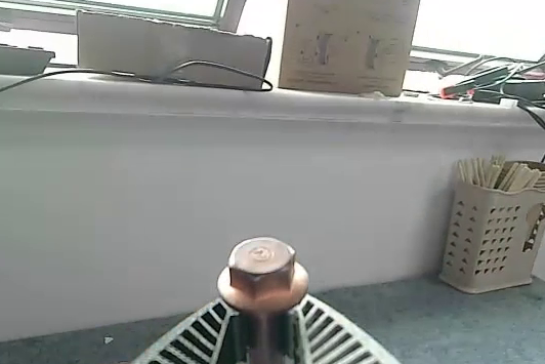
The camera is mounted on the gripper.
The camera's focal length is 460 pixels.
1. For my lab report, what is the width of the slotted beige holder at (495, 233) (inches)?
That'd be about 5.5 inches.
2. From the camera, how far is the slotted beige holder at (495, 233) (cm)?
Looks like 64.4 centimetres.
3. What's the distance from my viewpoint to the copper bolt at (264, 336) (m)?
The copper bolt at (264, 336) sits about 0.121 metres away.
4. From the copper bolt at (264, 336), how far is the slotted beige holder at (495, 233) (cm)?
My estimate is 60.8 centimetres.
